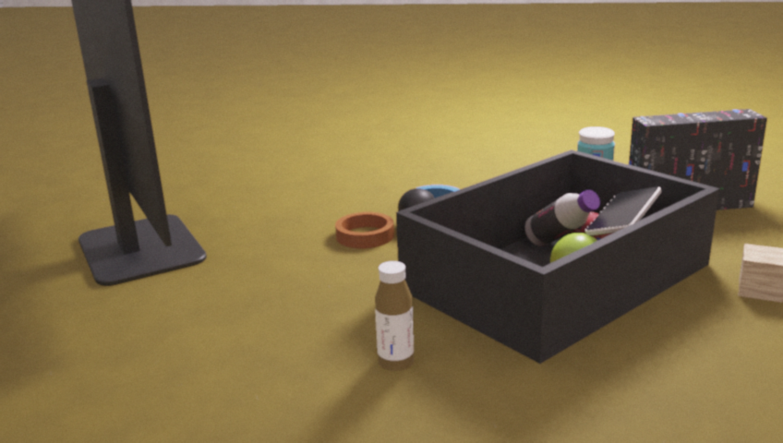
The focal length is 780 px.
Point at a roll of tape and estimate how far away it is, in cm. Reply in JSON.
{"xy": [365, 221], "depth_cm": 132.0}
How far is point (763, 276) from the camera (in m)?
1.035
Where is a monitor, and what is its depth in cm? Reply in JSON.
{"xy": [126, 154], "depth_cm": 115.0}
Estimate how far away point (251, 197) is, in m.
1.473
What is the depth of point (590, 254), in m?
0.931
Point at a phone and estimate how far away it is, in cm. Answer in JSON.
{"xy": [623, 210], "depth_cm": 109.2}
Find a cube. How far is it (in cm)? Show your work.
Pixel: (762, 273)
Edges: (759, 298), (766, 247)
Span in the image = √((766 − 759)² + (298 − 247)²) = 51 px
Physical span ≈ 7.1 cm
Depth = focal length × physical span ÷ span in the image = 780 × 7.1 ÷ 51 = 108.6 cm
